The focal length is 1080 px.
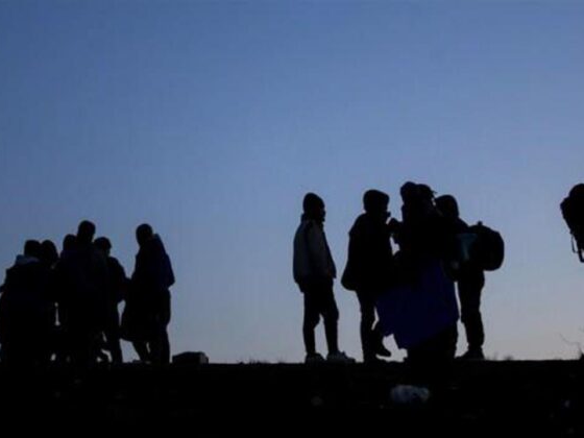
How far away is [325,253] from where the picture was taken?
43.5ft

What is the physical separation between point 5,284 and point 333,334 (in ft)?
13.2

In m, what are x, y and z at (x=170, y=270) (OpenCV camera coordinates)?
(-1.59, 0.68, 14.20)

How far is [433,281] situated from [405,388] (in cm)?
122

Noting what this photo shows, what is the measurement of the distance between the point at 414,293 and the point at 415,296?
0.03m

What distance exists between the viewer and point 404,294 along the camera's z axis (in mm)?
9543

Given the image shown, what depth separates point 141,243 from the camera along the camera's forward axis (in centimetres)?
1412

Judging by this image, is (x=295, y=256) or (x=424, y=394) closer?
(x=424, y=394)

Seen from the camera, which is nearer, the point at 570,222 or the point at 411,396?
the point at 411,396

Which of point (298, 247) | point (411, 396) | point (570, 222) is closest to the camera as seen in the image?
point (411, 396)

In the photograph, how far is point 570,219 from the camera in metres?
11.0

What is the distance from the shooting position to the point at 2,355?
44.7 ft

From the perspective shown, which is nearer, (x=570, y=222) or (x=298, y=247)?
(x=570, y=222)

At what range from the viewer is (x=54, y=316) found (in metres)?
14.4

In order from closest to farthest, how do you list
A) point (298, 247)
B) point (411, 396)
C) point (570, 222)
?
point (411, 396) → point (570, 222) → point (298, 247)

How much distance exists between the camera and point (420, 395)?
27.6 ft

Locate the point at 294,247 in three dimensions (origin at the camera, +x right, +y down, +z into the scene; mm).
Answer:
(32, 355, 13383)

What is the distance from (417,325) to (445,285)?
0.43 m

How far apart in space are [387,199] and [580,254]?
2.19 meters

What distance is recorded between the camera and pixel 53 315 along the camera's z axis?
46.4 ft

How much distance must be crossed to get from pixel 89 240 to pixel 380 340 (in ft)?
12.0

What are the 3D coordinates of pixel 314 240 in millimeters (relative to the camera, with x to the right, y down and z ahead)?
(274, 262, 13233)

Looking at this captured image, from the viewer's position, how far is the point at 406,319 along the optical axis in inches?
373
